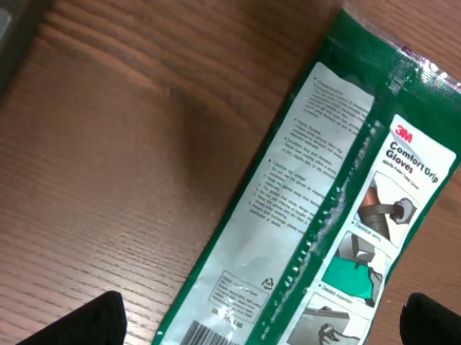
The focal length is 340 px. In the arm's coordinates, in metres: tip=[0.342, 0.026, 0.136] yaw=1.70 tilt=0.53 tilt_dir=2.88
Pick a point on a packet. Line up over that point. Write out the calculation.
Packet: pixel (379, 121)
Where the gripper would land: (216, 247)
Error right in the image ≈ 0.113 m
Error up in the image ≈ 0.088 m
Image right, in the arm's axes = (cos(yaw), sin(yaw)) = (cos(1.70), sin(1.70)) = (-0.129, 0.992)
Image up, in the arm's axes = (-sin(yaw), cos(yaw)) = (-0.992, -0.129)
Move = error right * image right + error up * image up = 0.113 * (-0.129, 0.992) + 0.088 * (-0.992, -0.129) = (-0.102, 0.101) m
Target = tip + move = (0.342, 0.026) + (-0.102, 0.101) = (0.240, 0.127) m
Distance to move = sqrt((-0.102)^2 + 0.101^2) = 0.144 m
Lined up before moving (within 0.02 m)? 0.144 >= 0.02, so no
